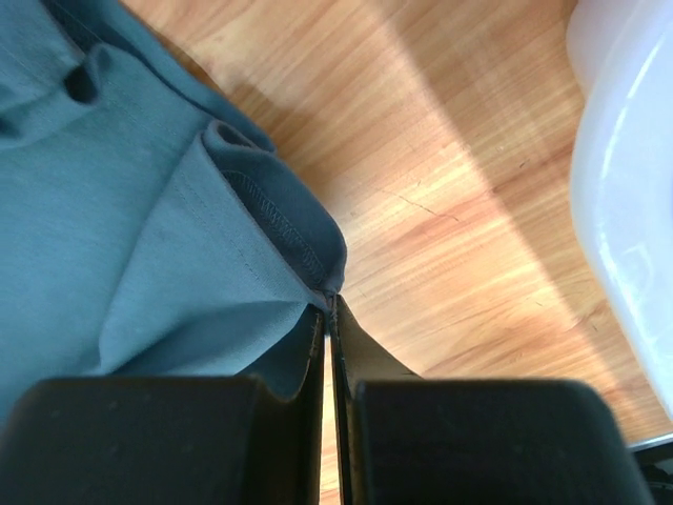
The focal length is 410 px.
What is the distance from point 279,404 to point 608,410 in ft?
0.097

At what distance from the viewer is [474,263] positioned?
7.83 inches

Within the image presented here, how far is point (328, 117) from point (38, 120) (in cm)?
10.5

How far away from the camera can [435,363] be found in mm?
246

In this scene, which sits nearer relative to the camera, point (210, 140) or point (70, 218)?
point (210, 140)

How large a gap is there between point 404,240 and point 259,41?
10.3cm

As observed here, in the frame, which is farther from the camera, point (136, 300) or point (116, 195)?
point (136, 300)

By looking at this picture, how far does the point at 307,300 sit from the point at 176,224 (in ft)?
0.233

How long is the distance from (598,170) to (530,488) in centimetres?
4.1

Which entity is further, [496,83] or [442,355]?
[442,355]

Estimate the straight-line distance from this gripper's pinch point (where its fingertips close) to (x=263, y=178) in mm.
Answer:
56

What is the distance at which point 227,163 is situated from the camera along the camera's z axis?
0.512ft

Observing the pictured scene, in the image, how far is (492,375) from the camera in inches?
9.91

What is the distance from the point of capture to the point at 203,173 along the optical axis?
0.518ft

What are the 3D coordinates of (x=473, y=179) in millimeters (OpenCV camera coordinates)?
(60, -30, 171)

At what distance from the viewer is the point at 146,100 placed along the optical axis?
5.98 inches

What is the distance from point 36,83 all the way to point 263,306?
111 mm

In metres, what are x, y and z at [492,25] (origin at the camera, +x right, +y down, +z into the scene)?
(0.055, -0.076, 0.136)

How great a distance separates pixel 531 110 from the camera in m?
0.153

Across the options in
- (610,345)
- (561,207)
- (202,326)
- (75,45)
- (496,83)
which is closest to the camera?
(75,45)

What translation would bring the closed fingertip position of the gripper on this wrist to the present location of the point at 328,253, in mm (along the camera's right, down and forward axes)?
(0, -19, 12)

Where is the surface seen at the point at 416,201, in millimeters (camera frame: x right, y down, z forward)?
(37, -22, 179)

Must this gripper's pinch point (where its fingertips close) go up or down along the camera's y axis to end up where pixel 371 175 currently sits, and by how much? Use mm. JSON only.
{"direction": "up", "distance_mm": 52}

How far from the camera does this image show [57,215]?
0.187 meters

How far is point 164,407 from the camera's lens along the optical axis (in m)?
0.033

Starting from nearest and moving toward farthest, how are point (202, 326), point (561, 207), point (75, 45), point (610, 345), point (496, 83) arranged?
point (75, 45)
point (496, 83)
point (561, 207)
point (202, 326)
point (610, 345)

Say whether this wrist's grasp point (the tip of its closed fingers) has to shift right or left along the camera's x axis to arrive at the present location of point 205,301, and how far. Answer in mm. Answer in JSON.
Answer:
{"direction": "left", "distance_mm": 58}
